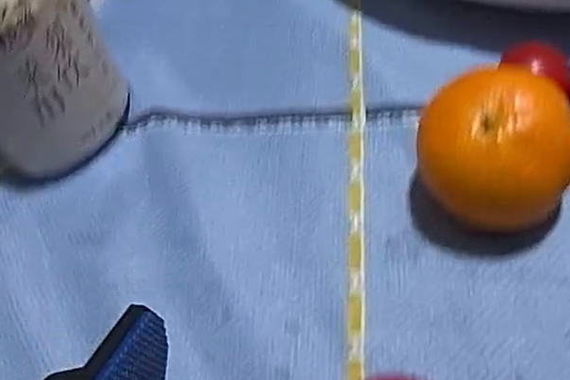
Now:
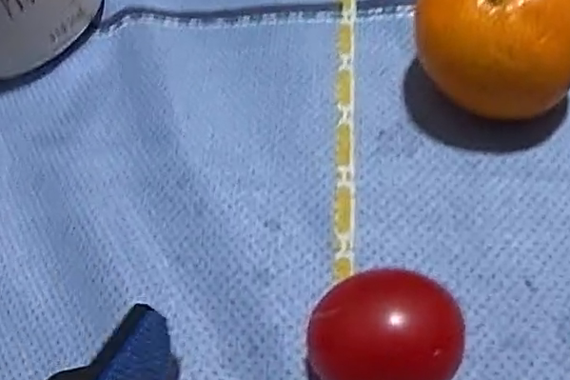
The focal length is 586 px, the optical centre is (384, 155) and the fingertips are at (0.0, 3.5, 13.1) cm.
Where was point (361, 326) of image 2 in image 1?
out of view
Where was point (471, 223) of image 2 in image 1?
[469, 325]
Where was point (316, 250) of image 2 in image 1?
[331, 350]
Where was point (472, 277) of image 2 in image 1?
[469, 374]
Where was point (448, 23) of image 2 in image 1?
[446, 148]
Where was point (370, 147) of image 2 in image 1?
[379, 254]
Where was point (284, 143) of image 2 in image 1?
[301, 250]
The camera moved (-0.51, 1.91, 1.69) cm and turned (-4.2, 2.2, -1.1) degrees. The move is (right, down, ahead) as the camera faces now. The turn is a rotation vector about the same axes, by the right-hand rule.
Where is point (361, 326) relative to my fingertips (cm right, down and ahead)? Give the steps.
In image 1: out of view, so can't triangulate
Depth by eye ≈ 10.6 cm
Right of the camera = (x − centre x) × depth / focal length = (361 − 384) × 10.6 / 586 = -0.4 cm
Down from the camera = (y − centre y) × depth / focal length = (326 − 155) × 10.6 / 586 = 3.1 cm
Offset = (right, down, depth) − fingertips = (-0.4, 3.1, 10.6) − (0.0, 3.5, 13.1) = (-0.4, -0.4, -2.5) cm
Is that point where the fingertips would close? yes
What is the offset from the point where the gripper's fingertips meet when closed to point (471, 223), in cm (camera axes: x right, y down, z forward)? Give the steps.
In image 1: (469, 325)
Lens distortion: too large to triangulate
Depth by eye ≈ 14.6 cm
Right of the camera = (x − centre x) × depth / focal length = (471 − 384) × 14.6 / 586 = 2.2 cm
Down from the camera = (y − centre y) × depth / focal length = (223 − 155) × 14.6 / 586 = 1.7 cm
Offset = (right, down, depth) − fingertips = (2.2, 1.7, 14.6) − (0.0, 3.5, 13.1) = (2.2, -1.8, 1.5) cm
Is that point where the fingertips would close? no
